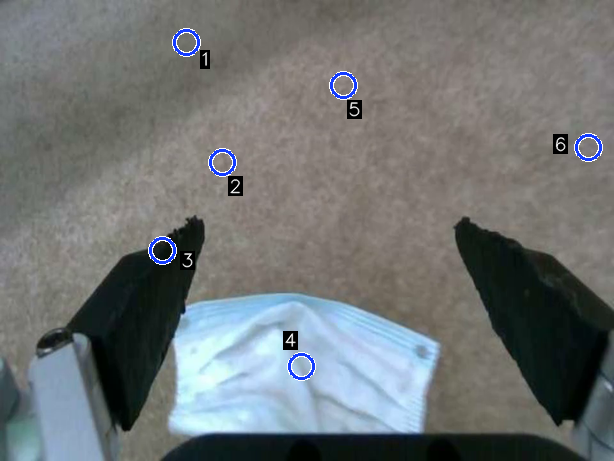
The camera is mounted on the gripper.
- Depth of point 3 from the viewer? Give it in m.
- approximately 0.097 m
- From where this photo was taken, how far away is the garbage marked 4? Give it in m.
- approximately 0.189 m
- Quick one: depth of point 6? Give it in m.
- approximately 0.254 m
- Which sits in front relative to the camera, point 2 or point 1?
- point 2
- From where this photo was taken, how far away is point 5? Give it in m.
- approximately 0.309 m
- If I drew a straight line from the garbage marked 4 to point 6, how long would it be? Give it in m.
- approximately 0.270 m
